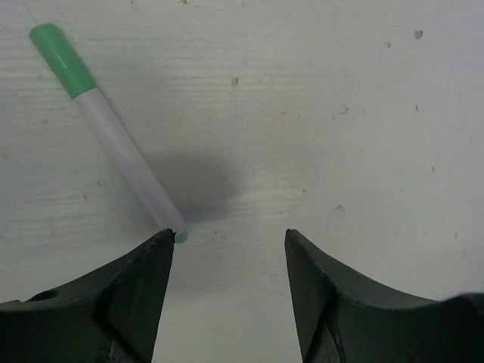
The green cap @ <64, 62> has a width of 0.013 meters.
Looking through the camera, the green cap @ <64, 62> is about 0.132 meters away.
